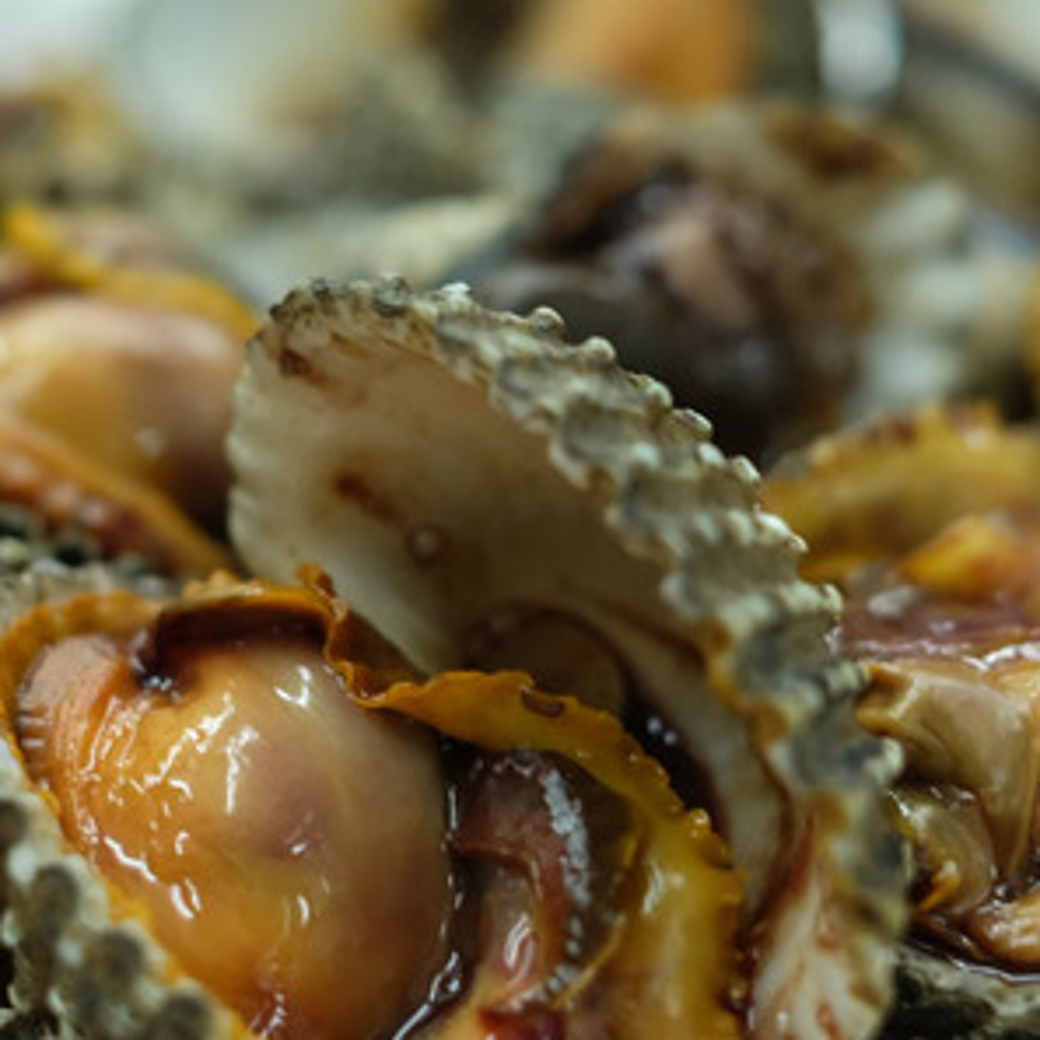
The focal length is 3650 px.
What's the distance to the dark charred shell at [765, 267] from the camera position? Answer in a sentence.
The camera is 24.0 cm from the dark charred shell at [765, 267].
